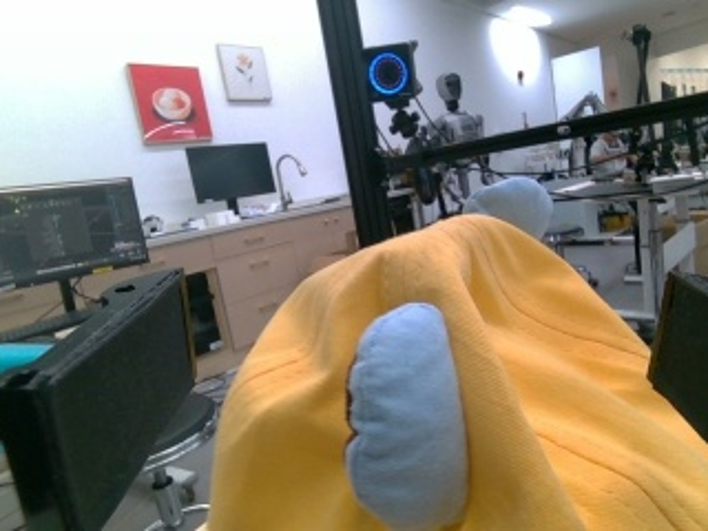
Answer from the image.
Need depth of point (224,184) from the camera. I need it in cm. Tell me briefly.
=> From where the picture was taken, point (224,184) is about 331.9 centimeters away.
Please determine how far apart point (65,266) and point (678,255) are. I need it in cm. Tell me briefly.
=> Point (65,266) and point (678,255) are 307.8 centimeters apart.
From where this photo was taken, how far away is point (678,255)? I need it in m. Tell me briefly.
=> From the viewpoint of this photo, point (678,255) is 2.729 meters away.
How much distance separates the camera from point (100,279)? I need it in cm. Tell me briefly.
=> Point (100,279) has a depth from the camera of 239.4 centimeters.
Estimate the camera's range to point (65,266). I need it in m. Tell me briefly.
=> Point (65,266) sits 1.674 meters from the camera.
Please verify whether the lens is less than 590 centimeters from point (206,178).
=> yes
